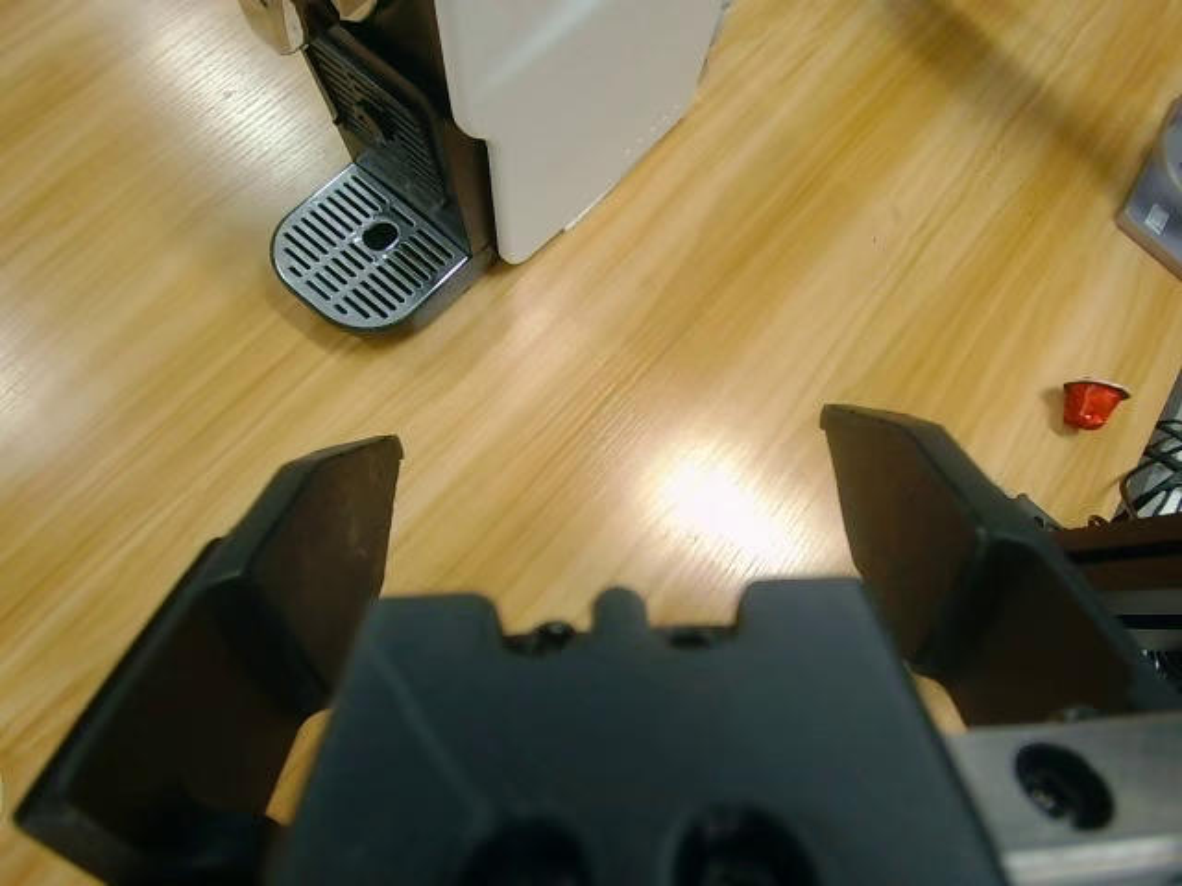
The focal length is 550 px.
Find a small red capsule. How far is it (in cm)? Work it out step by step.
Location: (1096, 401)
Opposite edges: (1096, 381), (1096, 429)
Size in pixels = 429 - 381 = 48 px
Physical size ≈ 3.0 cm
Depth = focal length * physical size / size in pixels = 550 * 3.0 / 48 = 34.4 cm
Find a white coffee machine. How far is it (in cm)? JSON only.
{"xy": [566, 93], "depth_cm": 24.0}
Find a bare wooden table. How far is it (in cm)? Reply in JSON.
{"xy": [739, 331], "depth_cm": 33.9}
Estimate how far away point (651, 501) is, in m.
0.307
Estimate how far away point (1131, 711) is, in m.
0.057
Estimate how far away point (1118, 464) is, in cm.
35.7
